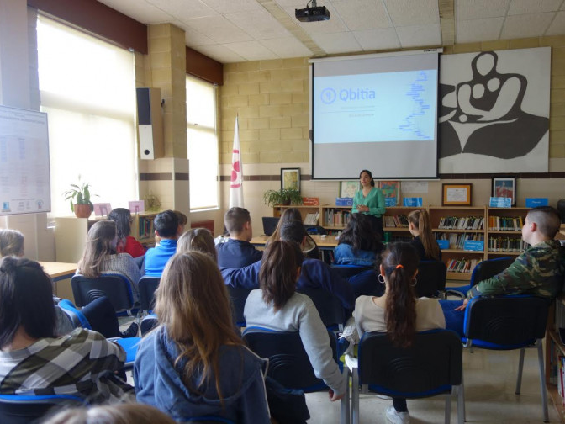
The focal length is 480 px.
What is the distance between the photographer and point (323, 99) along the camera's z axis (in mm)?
7360

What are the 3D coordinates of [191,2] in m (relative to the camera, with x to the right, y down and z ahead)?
(-1.01, -2.33, 5.32)

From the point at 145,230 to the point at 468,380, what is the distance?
3933mm

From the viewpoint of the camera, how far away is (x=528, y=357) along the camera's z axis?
375cm

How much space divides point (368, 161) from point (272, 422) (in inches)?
230

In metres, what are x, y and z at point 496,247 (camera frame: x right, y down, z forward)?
(2.94, 0.49, 6.47)

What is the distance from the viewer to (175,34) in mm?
6193

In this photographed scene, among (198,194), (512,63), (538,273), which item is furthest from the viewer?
(198,194)

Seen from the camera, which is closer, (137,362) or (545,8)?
(137,362)

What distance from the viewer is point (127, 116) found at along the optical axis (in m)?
6.06

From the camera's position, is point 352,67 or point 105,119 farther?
point 352,67

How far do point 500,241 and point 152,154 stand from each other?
4780 mm

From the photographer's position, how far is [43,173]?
462cm

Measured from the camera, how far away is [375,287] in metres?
3.36

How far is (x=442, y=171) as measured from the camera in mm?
6864

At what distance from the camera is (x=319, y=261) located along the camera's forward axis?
2.77 m

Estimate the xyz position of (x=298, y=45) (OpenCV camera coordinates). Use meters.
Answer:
(0.23, -2.42, 6.90)

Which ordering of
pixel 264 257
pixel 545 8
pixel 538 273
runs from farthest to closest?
pixel 545 8
pixel 538 273
pixel 264 257

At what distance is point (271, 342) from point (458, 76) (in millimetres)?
5832

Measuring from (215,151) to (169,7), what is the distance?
9.61ft

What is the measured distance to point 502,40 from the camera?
21.5ft

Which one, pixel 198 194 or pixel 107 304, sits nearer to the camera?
pixel 107 304

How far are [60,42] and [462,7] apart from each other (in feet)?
14.6
